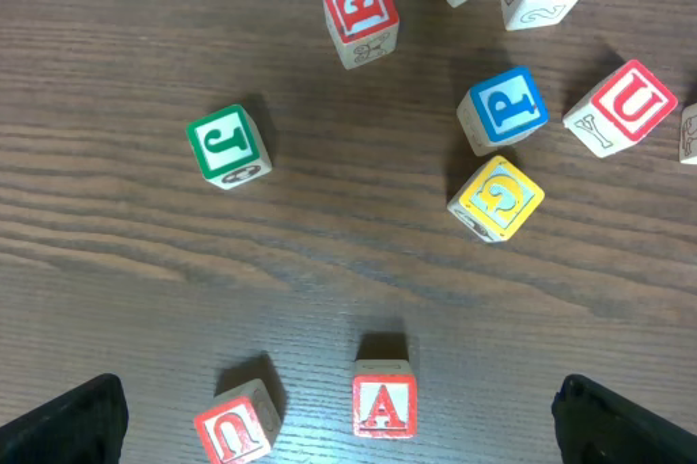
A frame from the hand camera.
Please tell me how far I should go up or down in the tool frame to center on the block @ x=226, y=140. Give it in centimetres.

Up 2.3 centimetres

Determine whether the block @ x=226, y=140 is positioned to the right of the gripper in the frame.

No

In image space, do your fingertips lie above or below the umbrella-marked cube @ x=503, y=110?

Below

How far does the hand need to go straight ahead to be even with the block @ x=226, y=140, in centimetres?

14.4 centimetres

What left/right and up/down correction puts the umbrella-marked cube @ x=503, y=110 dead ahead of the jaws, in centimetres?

Right 7.9 centimetres, up 3.8 centimetres

